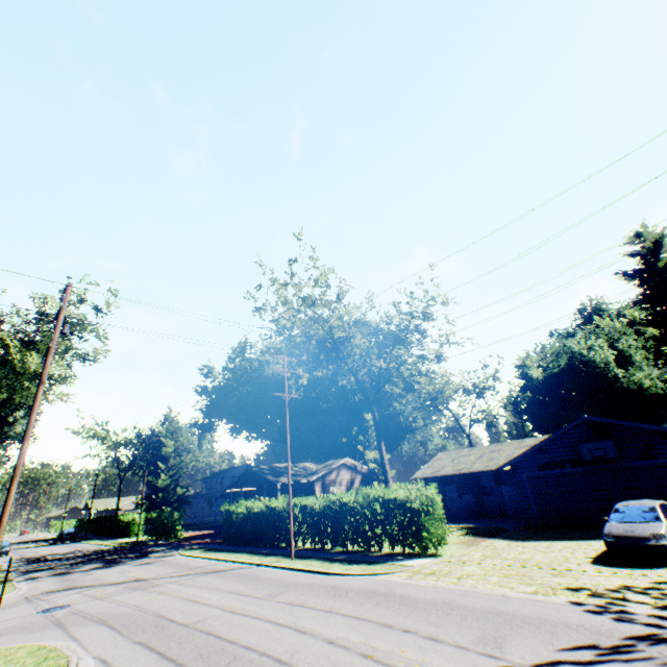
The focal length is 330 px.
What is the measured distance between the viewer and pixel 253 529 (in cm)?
2455

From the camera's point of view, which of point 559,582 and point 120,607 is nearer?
point 559,582

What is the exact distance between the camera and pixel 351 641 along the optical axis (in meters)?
7.73

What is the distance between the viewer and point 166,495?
5150 cm

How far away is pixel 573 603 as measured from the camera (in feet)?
27.7

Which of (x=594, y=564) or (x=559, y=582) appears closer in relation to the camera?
(x=559, y=582)

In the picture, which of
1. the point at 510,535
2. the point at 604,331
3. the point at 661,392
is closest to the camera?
the point at 510,535

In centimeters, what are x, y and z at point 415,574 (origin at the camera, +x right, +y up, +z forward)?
(308, -907, 1254)

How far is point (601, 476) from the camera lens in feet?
61.5

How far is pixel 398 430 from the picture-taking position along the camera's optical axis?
6981 cm

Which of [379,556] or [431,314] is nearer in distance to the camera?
[379,556]

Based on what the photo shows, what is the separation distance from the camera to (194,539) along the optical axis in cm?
3419

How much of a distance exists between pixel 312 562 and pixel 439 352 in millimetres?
24748

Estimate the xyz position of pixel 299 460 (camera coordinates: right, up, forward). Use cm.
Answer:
(-744, -2781, 7325)

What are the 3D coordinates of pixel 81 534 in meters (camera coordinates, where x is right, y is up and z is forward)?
(-51.08, -40.72, 67.69)

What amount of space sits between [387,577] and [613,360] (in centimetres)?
5320

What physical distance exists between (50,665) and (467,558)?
1419 cm

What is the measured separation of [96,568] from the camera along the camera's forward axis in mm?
22219

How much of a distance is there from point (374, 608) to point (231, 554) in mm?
15127

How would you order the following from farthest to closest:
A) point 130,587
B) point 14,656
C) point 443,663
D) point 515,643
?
point 130,587 → point 14,656 → point 515,643 → point 443,663

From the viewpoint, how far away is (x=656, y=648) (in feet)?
20.0

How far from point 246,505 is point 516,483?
19.6 metres

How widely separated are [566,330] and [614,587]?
7179 centimetres
